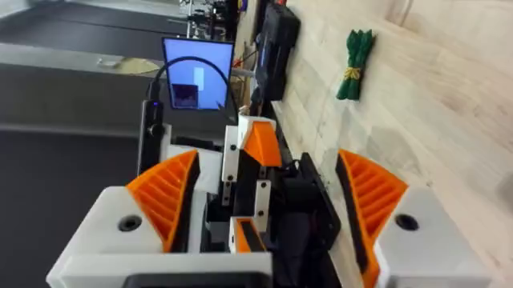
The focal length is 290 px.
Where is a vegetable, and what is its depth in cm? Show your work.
Location: (357, 51)
Edges: (345, 99), (363, 30)
Span in pixels = √((363 − 345)² + (99 − 30)²) = 71 px
Actual span ≈ 9.9 cm
Depth = focal length × actual span / span in pixels = 290 × 9.9 / 71 = 40.4 cm
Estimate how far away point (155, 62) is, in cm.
355.2
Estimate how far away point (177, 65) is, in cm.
162.9
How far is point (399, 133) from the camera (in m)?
0.34
